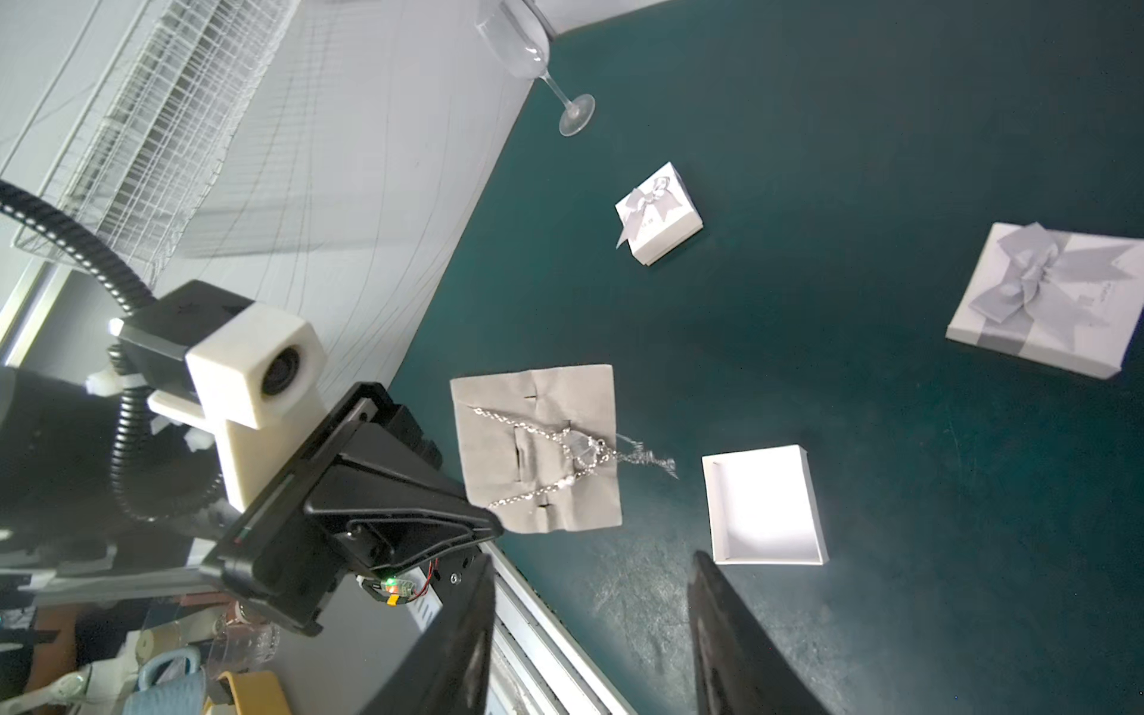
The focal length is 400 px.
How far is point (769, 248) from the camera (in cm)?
37.4
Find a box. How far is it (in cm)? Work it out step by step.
Position in the image: (760, 493)
Endpoints: (710, 516), (815, 503)
Span in the image = sqrt((815 - 710)^2 + (516 - 503)^2) = 106 px
Real span ≈ 7.5 cm
Distance from the camera = focal length * real span / span in the image = 400 * 7.5 / 106 = 28.3 cm
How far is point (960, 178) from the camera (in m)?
0.303
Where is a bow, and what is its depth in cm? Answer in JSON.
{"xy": [1026, 299], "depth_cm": 24.3}
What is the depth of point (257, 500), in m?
0.162
